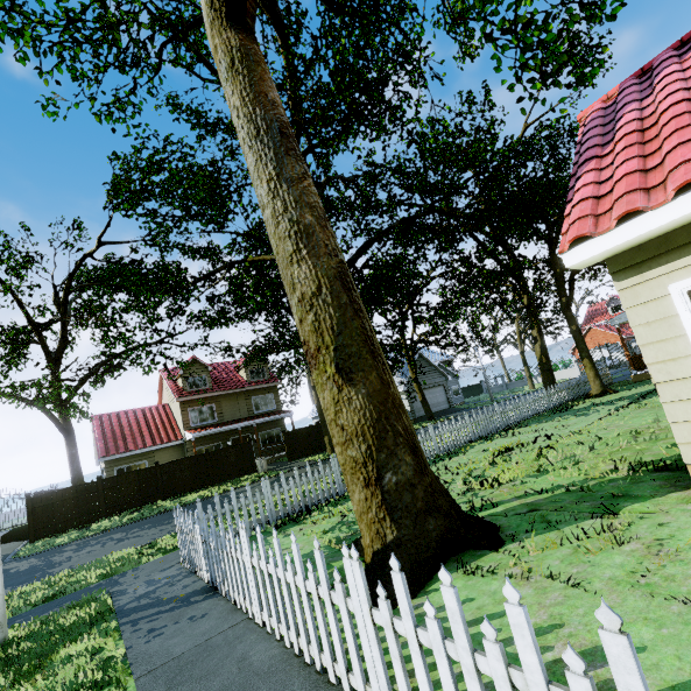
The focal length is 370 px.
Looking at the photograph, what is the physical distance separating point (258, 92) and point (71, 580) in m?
11.0

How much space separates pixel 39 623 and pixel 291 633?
5478 mm

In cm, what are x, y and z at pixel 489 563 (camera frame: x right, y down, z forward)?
(160, 241, 407)

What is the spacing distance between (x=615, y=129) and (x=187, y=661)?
9.11m

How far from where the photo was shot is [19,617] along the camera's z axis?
7.21m

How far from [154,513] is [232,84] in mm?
18446

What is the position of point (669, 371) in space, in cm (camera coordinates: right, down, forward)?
(395, 32, 446)

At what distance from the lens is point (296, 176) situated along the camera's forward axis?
5.77m

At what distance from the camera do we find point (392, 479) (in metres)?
4.59

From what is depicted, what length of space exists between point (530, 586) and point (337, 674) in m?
1.90

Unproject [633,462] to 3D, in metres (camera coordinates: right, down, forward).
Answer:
(4.80, 1.95, 6.11)

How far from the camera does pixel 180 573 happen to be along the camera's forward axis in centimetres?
699

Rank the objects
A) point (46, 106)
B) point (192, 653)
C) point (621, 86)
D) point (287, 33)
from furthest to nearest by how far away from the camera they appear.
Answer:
point (46, 106) > point (287, 33) > point (621, 86) > point (192, 653)

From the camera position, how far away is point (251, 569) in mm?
4318

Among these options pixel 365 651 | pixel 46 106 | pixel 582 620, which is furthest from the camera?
pixel 46 106

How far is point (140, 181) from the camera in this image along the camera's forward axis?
19.1m

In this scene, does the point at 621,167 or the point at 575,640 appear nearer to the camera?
the point at 575,640

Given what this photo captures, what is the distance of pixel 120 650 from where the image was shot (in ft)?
15.2

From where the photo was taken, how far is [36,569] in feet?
38.1

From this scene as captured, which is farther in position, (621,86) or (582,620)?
(621,86)

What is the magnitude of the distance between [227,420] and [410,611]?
2954cm

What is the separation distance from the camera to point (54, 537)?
1711 cm

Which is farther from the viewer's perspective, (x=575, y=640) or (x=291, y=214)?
(x=291, y=214)
